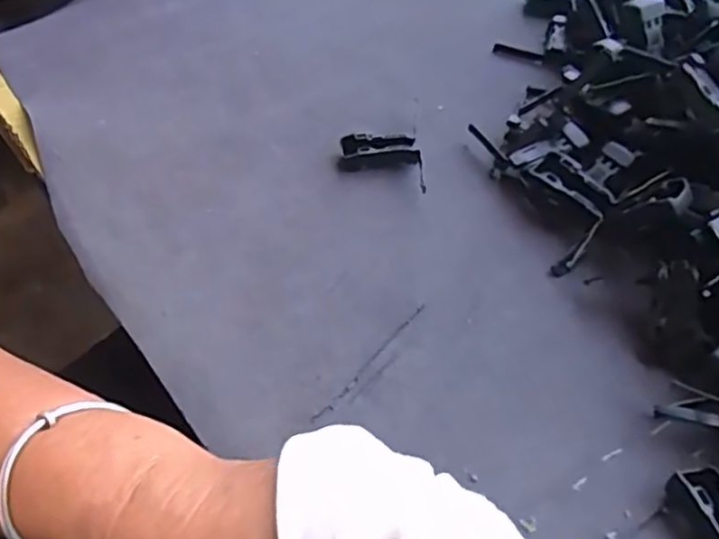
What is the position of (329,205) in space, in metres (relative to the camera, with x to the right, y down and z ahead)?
(-0.021, -0.039, 0.416)

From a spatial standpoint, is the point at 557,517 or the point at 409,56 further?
the point at 409,56

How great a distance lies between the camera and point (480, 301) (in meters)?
0.38

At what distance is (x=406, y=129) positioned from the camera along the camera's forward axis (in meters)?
0.44

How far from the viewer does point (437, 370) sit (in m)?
0.34

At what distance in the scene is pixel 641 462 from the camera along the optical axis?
32.5cm

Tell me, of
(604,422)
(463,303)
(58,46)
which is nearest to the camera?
(604,422)

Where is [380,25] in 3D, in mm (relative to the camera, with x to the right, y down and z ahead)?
(13, -186, 528)

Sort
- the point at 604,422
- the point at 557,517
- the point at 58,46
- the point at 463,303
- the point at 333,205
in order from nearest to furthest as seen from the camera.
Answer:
the point at 557,517 < the point at 604,422 < the point at 463,303 < the point at 333,205 < the point at 58,46

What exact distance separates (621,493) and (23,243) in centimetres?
49.7

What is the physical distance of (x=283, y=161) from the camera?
431 millimetres

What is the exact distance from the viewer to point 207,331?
0.35 metres

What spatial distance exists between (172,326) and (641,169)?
0.913 feet

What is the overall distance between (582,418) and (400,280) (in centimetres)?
11.1

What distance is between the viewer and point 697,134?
396 mm

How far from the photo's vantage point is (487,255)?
400 millimetres

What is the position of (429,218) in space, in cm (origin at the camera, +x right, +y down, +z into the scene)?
(3.8, -3.0, 41.2)

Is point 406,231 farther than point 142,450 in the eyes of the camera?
Yes

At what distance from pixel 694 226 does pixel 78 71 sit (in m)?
0.40

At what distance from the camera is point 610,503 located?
1.015 feet

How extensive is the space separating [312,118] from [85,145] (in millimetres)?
151

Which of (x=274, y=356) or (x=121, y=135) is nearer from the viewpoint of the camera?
(x=274, y=356)

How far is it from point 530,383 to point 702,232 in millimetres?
118
